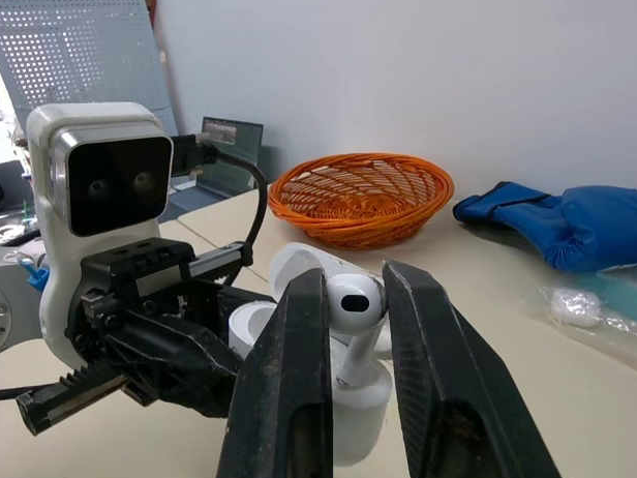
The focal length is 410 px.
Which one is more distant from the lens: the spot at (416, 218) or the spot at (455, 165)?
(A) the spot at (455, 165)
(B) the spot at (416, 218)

(A) the spot at (455, 165)

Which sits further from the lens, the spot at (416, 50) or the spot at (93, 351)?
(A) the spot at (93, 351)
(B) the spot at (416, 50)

(B) the spot at (416, 50)

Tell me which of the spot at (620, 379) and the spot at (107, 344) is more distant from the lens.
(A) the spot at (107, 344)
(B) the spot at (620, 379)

(B) the spot at (620, 379)

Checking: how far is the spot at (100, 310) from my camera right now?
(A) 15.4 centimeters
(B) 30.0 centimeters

(A) 15.4 centimeters

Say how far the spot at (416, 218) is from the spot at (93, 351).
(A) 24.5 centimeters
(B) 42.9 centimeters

(B) 42.9 centimeters

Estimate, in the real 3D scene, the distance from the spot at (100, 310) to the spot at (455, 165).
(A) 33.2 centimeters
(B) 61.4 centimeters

(B) 61.4 centimeters

